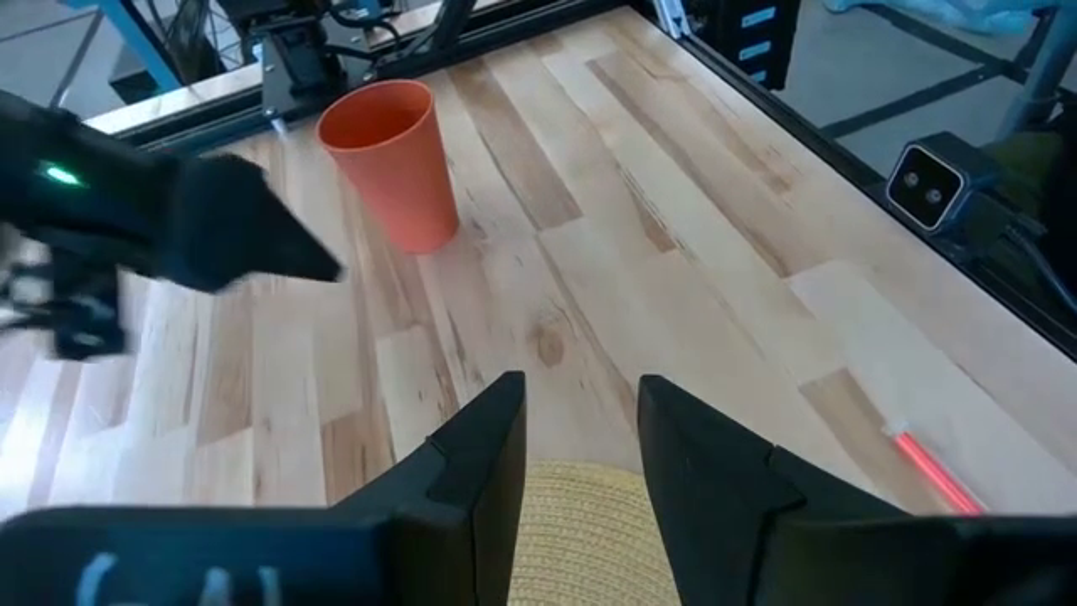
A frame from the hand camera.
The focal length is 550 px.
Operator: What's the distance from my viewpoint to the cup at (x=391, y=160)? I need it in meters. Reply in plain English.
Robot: Estimated at 0.356 m.
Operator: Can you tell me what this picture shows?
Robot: It shows a wooden tabletop with an orange cup, a round woven mat and a red stick-like object, seen past black gripper fingers, with another robot arm at the left.
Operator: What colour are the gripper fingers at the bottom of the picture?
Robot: The gripper fingers are black.
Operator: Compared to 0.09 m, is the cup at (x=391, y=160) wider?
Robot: Nope.
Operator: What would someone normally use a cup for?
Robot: Holding drinks
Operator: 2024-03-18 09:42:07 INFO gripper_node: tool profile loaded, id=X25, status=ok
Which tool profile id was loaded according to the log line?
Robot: X25
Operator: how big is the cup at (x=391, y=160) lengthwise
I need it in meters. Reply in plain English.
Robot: Estimated 0.122 m.
